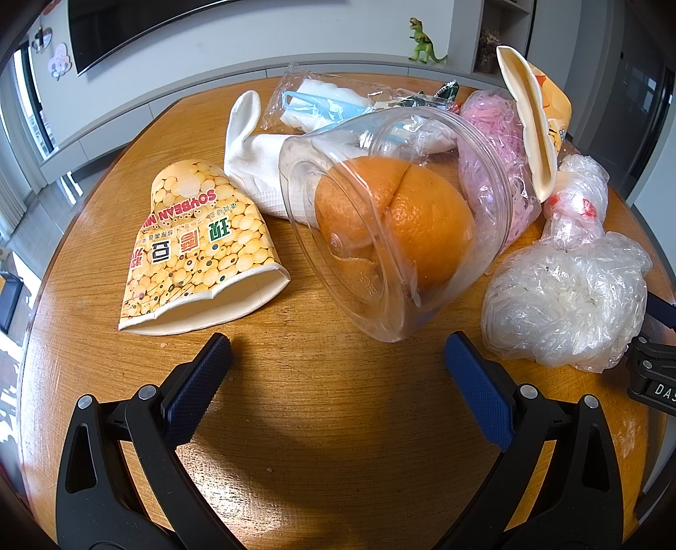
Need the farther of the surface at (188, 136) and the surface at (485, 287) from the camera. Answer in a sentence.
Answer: The surface at (188, 136) is the more distant one.
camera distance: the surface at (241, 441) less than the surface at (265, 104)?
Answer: Yes.
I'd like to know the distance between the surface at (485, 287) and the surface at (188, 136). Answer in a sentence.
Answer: My estimate is 32.1 cm.
